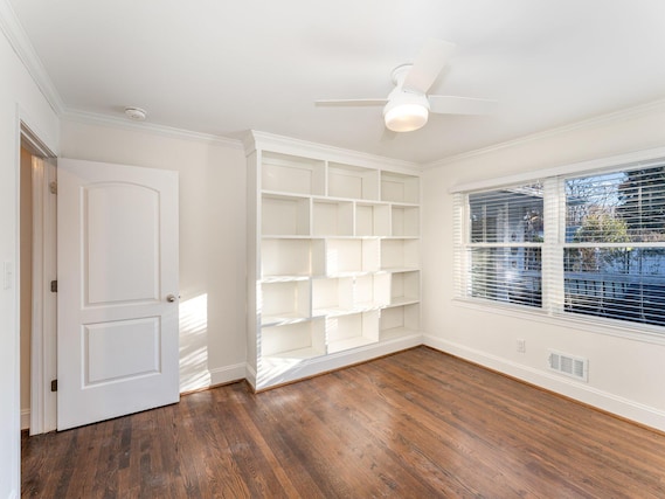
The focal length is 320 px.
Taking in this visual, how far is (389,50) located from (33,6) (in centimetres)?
167

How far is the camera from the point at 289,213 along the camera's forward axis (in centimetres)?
350

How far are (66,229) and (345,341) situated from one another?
2911 millimetres

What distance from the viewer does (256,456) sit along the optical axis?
2.11 m

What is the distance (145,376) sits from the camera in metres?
2.66

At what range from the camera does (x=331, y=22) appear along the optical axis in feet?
5.00

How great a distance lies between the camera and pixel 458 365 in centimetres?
362

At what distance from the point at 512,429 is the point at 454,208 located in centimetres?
235

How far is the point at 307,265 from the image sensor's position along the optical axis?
3.63 meters

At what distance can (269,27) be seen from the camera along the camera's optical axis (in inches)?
61.3

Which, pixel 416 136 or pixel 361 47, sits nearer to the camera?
pixel 361 47

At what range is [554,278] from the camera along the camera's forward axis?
10.00 ft

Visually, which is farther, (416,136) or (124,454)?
(416,136)

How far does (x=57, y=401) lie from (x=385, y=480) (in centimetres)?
241

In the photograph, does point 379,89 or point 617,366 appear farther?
point 617,366

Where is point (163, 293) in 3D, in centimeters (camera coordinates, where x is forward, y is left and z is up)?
(272, 145, -38)

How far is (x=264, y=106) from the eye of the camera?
7.97ft

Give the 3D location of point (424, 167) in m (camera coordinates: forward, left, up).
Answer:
(4.21, -1.21, 1.07)

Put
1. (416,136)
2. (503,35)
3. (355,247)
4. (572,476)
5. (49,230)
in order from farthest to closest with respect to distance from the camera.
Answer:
(355,247)
(416,136)
(49,230)
(572,476)
(503,35)

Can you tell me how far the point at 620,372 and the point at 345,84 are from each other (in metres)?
3.07

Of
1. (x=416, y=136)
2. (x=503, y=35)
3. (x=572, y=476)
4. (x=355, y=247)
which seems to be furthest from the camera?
(x=355, y=247)

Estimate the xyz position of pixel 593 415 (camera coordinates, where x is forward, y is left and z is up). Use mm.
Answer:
(2603, -2099, -1336)

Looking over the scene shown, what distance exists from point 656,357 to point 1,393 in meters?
4.06
